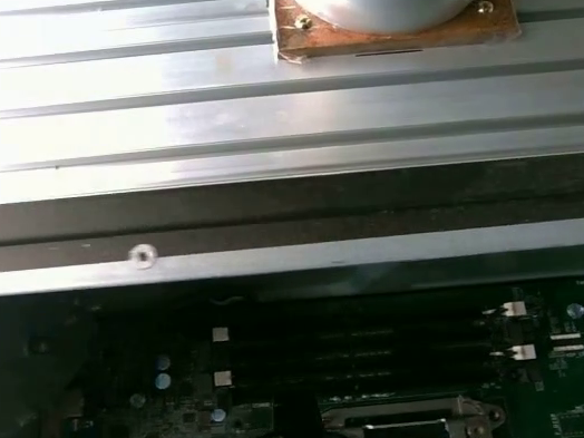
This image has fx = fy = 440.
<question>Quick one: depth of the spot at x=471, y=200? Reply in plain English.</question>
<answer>89 mm from the camera.</answer>
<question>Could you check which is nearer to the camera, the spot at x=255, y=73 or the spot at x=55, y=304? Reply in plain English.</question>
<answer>The spot at x=55, y=304 is the nearer one.</answer>
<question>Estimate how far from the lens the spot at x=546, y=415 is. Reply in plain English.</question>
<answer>About 217 mm.</answer>
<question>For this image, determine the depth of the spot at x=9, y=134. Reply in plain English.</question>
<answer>About 277 mm from the camera.</answer>
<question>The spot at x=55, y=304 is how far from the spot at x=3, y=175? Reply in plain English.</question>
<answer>Looks like 165 mm.</answer>
